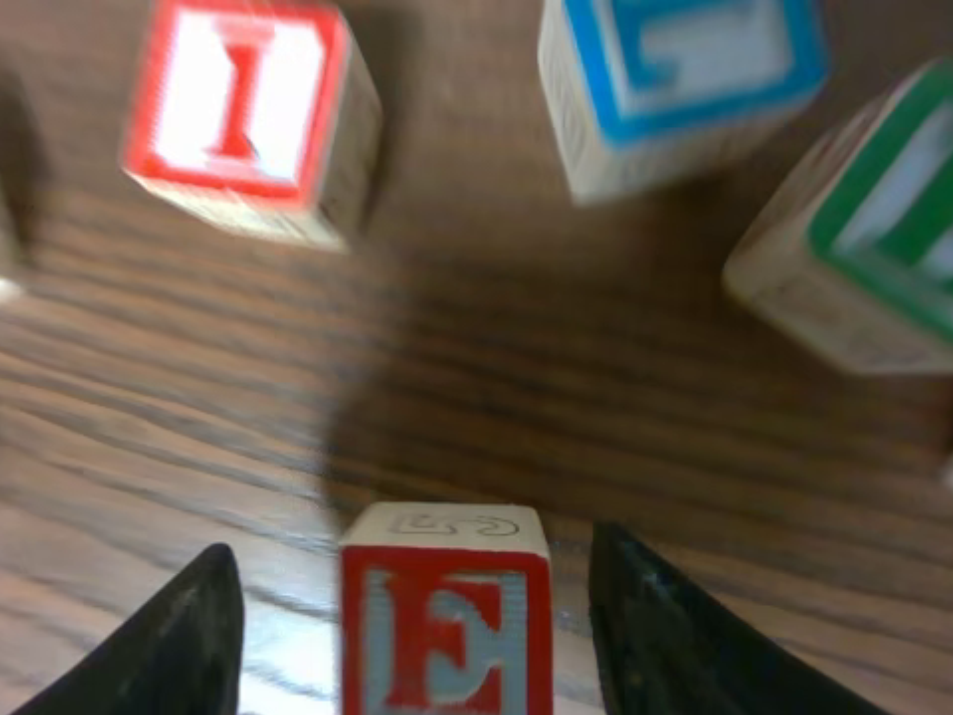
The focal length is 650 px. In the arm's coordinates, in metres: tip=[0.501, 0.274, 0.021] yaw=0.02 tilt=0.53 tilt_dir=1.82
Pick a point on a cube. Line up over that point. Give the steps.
Cube: pixel (444, 564)
Going straight down, the gripper lands at: (394, 592)
Error right in the image ≈ 0.007 m
Error up in the image ≈ 0.006 m
Image right, in the arm's axes = (cos(yaw), sin(yaw)) = (cos(0.02), sin(0.02)) = (1.000, 0.020)
Image up, in the arm's axes = (-sin(yaw), cos(yaw)) = (-0.020, 1.000)
Move = error right × image right + error up × image up = 0.007 × (1.000, 0.020) + 0.006 × (-0.020, 1.000) = (0.007, 0.006) m
New position = tip + move = (0.501, 0.274) + (0.007, 0.006) = (0.508, 0.280) m
Length of the move = √(0.007² + 0.006²) = 0.009 m
Lined up to begin with (within 0.02 m)? 0.009 < 0.02, so yes
